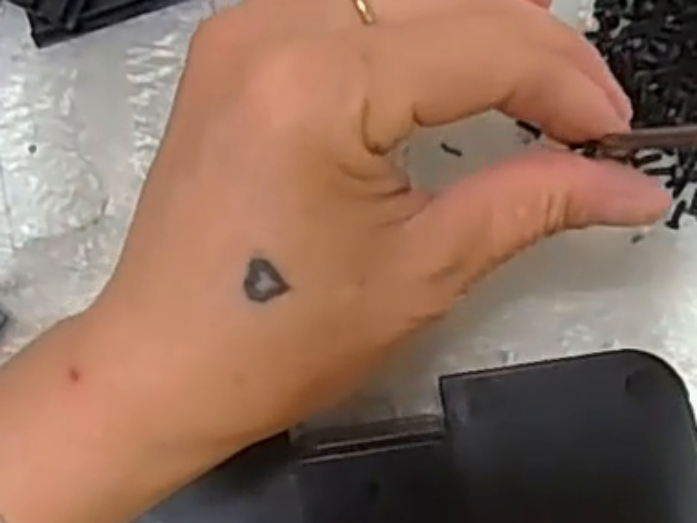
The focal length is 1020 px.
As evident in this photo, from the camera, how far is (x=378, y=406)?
0.946 ft

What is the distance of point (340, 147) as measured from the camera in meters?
0.18

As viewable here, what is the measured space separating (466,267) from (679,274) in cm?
10.5

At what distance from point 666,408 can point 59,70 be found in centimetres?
18.9

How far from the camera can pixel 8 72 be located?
11.60 inches

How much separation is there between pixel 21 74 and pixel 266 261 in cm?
14.7

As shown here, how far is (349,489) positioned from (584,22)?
0.14 meters

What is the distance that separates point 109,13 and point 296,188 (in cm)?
14.0

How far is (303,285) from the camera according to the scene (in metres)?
0.19

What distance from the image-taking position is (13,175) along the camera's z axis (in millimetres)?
291

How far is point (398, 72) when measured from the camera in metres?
0.18

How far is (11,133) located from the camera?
292 mm

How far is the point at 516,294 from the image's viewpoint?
0.28m

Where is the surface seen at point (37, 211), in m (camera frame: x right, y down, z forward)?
(-0.090, -0.014, 0.290)

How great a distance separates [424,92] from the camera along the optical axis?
181mm

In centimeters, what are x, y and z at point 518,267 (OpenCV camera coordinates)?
(4.6, 0.2, 28.6)

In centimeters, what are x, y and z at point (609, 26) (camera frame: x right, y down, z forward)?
(7.0, -6.3, 29.0)
